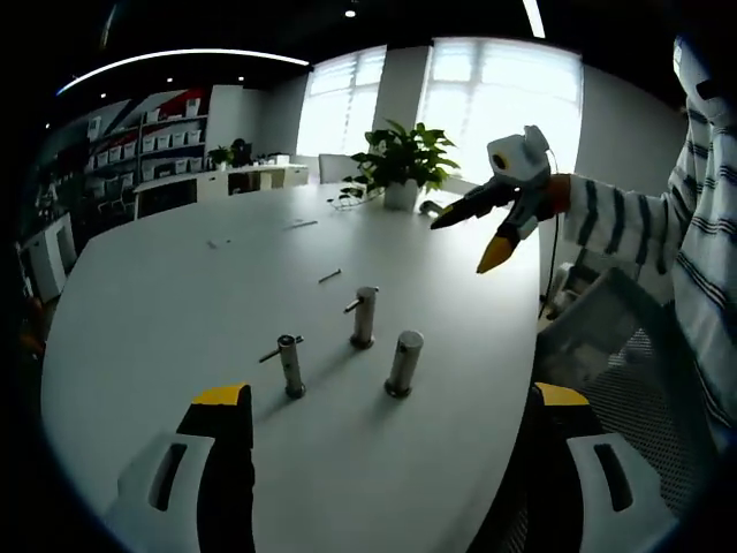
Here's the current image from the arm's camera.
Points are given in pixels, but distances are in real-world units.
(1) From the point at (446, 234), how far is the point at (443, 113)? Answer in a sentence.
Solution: I get 2.30 meters.
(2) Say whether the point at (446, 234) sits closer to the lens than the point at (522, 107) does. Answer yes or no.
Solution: Yes
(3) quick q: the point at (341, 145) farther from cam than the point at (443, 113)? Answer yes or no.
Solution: Yes
